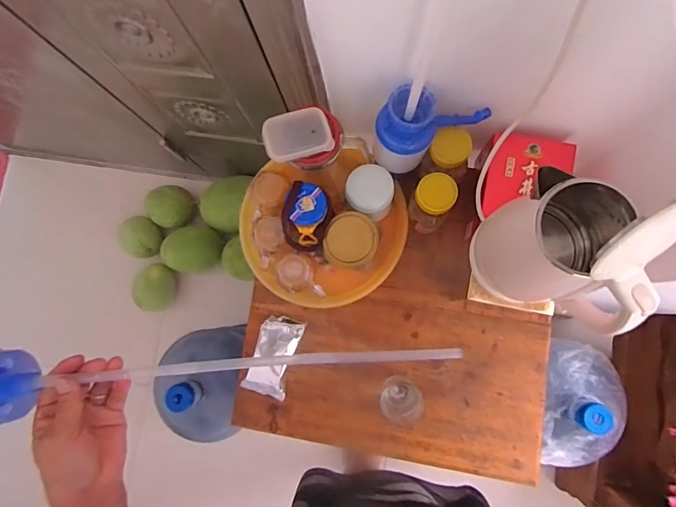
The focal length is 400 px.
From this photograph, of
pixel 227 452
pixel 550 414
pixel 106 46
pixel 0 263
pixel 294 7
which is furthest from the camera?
pixel 0 263

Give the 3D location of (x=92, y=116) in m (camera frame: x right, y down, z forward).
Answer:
(-0.749, -0.419, 1.228)

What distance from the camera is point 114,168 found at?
146.0 cm

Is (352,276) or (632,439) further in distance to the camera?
(632,439)

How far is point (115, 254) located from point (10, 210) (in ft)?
1.13

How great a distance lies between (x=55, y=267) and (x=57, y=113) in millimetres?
537

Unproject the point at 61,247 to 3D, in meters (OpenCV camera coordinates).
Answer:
(-0.977, -0.021, 1.418)

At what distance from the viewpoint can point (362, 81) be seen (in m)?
0.63

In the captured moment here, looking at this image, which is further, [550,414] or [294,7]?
[550,414]

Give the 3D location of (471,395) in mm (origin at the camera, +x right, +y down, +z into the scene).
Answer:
(234, 249, 704)

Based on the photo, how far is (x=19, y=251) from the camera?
1.34m

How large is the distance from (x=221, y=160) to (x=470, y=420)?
100.1 cm

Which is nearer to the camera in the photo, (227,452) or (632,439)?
(632,439)

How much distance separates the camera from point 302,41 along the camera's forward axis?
52.8cm

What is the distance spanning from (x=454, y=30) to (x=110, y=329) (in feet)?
5.04

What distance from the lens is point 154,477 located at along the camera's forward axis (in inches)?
43.17

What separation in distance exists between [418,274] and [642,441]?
677mm

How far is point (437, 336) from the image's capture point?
28.17 inches

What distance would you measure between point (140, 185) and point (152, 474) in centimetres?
98.9

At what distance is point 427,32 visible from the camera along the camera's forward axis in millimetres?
499

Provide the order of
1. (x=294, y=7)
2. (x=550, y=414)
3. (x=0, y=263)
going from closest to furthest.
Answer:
(x=294, y=7), (x=550, y=414), (x=0, y=263)

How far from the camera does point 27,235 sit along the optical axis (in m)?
1.36

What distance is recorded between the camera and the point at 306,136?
1.869 feet
